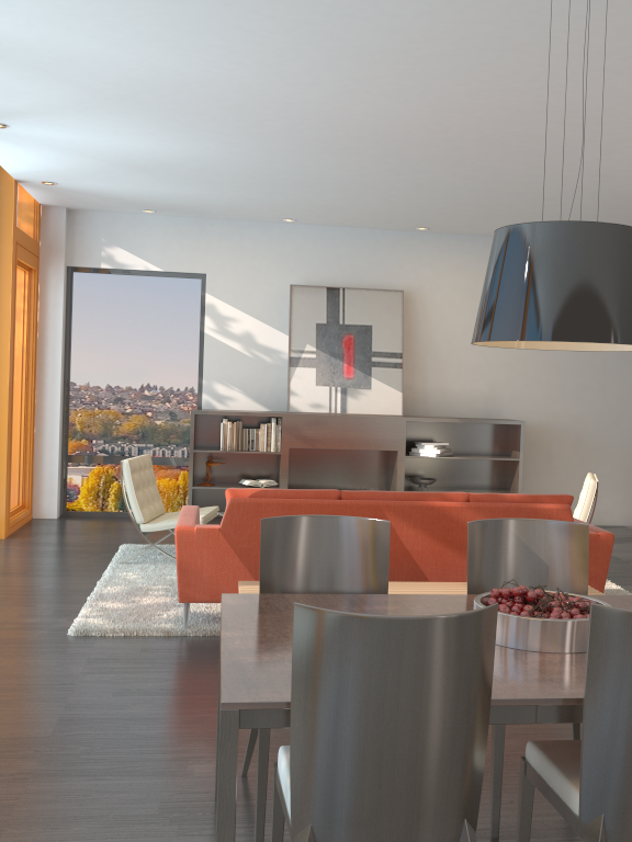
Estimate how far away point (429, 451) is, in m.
10.08
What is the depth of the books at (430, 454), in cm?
1009.8
